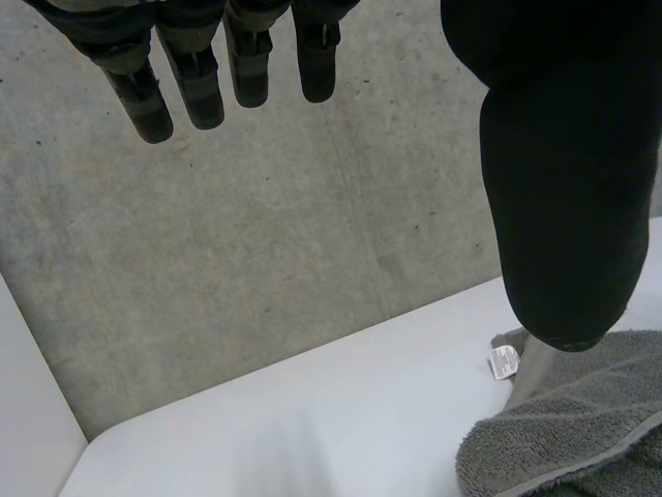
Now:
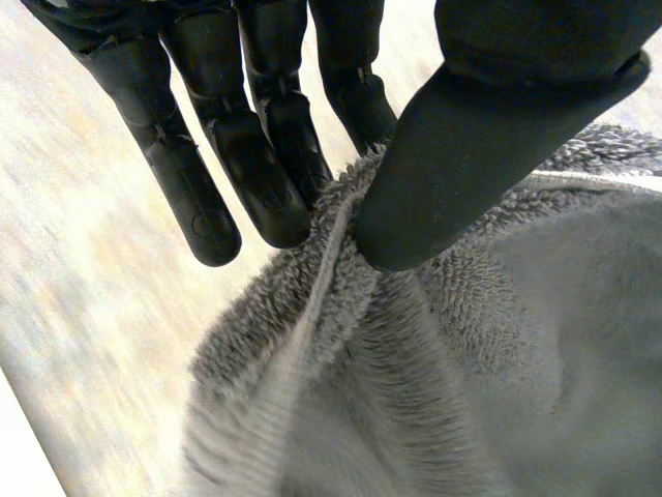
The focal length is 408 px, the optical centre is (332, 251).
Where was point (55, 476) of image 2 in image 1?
[35, 343]
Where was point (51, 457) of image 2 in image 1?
[31, 328]
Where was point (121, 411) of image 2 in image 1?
[93, 300]
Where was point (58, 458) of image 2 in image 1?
[37, 329]
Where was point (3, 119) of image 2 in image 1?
out of view
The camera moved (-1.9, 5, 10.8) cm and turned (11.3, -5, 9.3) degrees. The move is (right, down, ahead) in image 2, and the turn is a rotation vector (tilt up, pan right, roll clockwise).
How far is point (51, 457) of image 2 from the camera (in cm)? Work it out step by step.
Same point in image 1: (31, 328)
Lens distortion: small
Corrected for the turn = (31, 328) rotated by (-11.3, 5, -9.3) degrees = (87, 455)
Parallax in x = 87 - 51 = 36 px
Pixels from centre = 87 - 332 = -245 px
Depth = (focal length * move right - pixels from centre * move ahead) / parallax = (408 * (-1.9) - (-245) * 10.8) / 36 = (-775.2 - (-2646)) / 36 = 1870.8 / 36 = 52.0 cm
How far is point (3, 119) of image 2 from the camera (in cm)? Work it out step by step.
Same point in image 1: out of view, so can't triangulate
Estimated depth ≈ 53.7 cm
